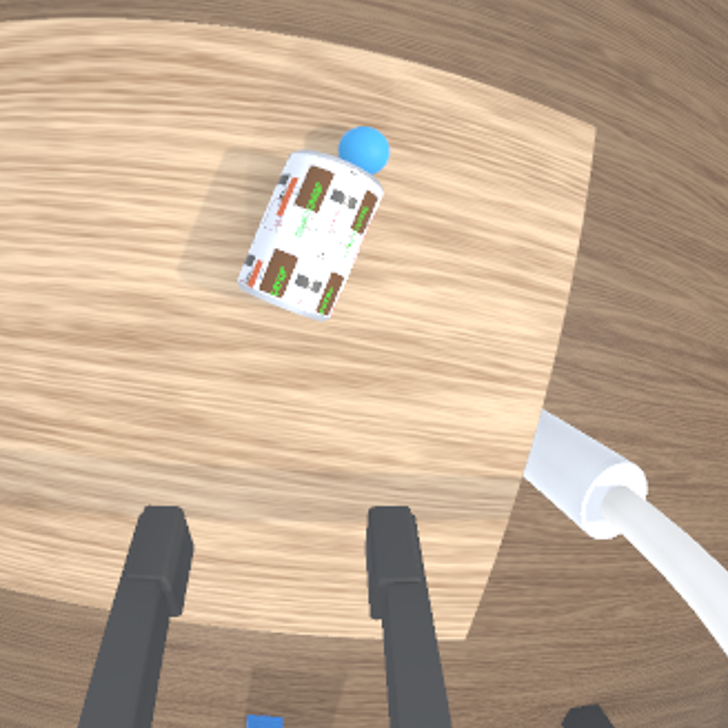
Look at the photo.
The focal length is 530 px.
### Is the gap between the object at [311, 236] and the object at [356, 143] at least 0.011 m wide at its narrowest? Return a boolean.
False

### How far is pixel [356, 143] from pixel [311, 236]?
0.089 m.

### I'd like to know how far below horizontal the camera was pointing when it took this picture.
75°.

